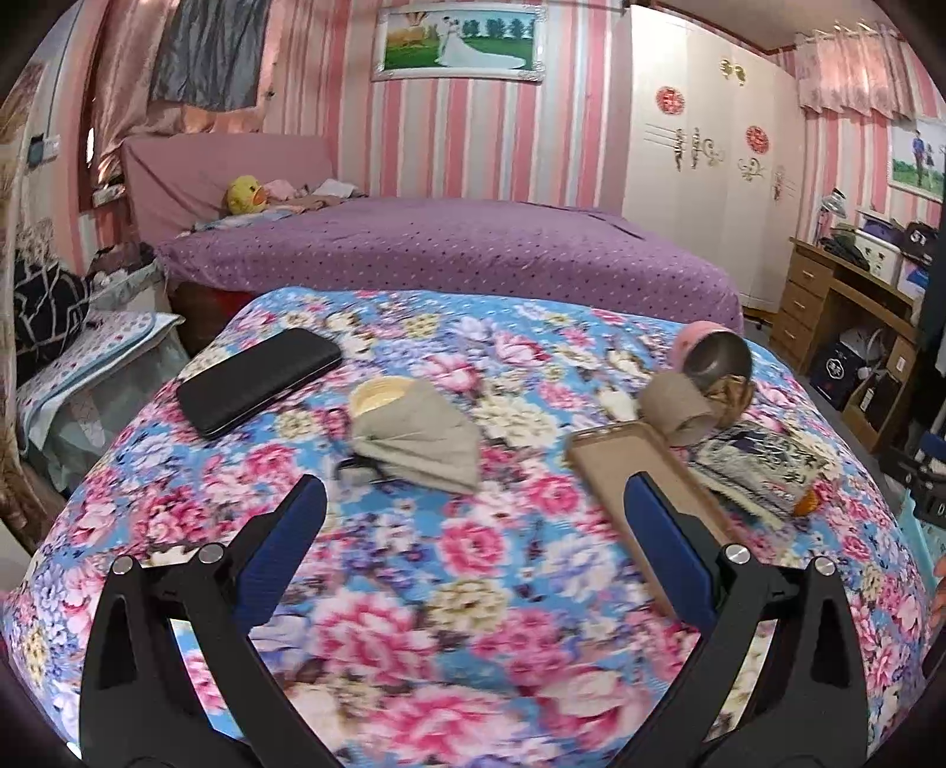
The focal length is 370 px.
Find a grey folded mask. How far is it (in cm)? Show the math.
Location: (417, 438)
Endpoints: (352, 421), (479, 443)
Apparent size = sqrt((479 - 352)^2 + (443 - 421)^2) = 129 px
Physical size: about 7.8 cm
Distance from the camera = focal length * physical size / apparent size = 370 * 7.8 / 129 = 22.4 cm
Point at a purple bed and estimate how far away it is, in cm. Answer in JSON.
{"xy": [450, 249], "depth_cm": 94.9}
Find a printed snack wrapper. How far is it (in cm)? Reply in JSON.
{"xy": [757, 467], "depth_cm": 19.3}
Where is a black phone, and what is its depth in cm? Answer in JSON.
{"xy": [261, 378], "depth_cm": 26.7}
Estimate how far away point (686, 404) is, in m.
0.239
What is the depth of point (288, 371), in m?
0.281
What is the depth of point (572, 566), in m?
0.166
